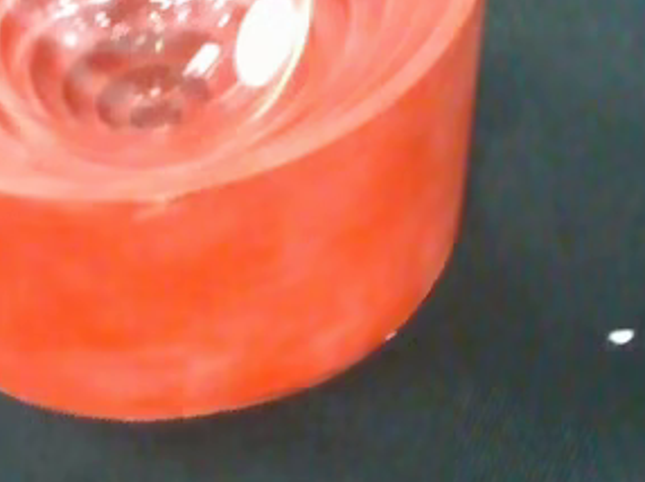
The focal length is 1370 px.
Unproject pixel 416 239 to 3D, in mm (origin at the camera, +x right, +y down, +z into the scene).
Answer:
(13, 0, 193)

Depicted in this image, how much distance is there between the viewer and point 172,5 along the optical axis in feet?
0.57

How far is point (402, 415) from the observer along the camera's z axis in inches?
7.59

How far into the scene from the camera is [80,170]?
0.590 ft

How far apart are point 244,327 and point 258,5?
41 mm

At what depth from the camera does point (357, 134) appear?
0.17m

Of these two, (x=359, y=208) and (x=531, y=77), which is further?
(x=531, y=77)

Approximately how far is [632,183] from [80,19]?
0.09 metres

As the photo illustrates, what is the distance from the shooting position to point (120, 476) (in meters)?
0.19

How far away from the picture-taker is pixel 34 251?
16.5 centimetres

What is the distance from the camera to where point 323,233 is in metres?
0.17

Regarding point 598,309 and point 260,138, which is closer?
point 260,138

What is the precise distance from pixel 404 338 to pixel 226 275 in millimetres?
39

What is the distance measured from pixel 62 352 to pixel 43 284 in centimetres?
1.4

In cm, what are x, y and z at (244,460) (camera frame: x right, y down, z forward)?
(-1.1, 3.0, 18.8)

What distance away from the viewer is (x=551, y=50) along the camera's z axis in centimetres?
24.0

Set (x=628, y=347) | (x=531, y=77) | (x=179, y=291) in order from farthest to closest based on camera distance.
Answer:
1. (x=531, y=77)
2. (x=628, y=347)
3. (x=179, y=291)
